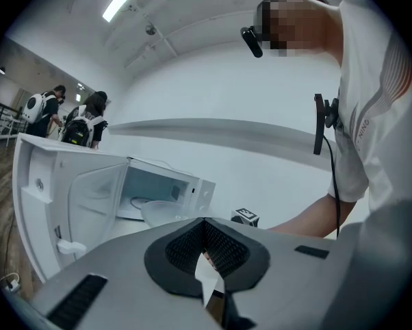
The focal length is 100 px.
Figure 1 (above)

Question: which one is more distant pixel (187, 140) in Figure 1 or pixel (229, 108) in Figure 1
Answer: Pixel (187, 140) in Figure 1.

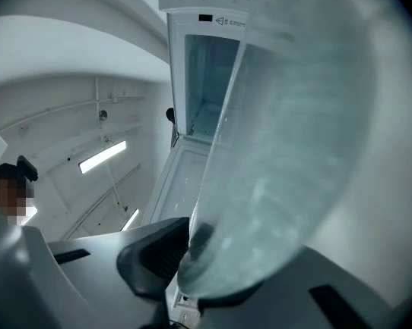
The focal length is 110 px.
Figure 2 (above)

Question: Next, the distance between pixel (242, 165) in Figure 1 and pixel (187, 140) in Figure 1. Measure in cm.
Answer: ~58.9 cm.

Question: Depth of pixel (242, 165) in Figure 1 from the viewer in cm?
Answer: ~77.6 cm.

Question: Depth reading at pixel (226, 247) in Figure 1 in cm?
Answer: ~7.0 cm.

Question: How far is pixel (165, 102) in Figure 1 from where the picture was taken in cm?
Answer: ~109.2 cm.

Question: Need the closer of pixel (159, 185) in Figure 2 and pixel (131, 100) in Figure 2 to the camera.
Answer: Pixel (159, 185) in Figure 2.

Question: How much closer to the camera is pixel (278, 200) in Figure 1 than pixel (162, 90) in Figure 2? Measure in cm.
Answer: 215.1 cm.

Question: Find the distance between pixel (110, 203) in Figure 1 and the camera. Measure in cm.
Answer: ~22.6 cm.

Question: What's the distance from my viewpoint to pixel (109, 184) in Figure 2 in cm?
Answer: ~276.9 cm.

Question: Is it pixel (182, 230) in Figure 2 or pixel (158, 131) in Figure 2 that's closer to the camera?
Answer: Pixel (182, 230) in Figure 2.

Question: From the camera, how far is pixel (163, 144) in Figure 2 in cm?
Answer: ~361.3 cm.

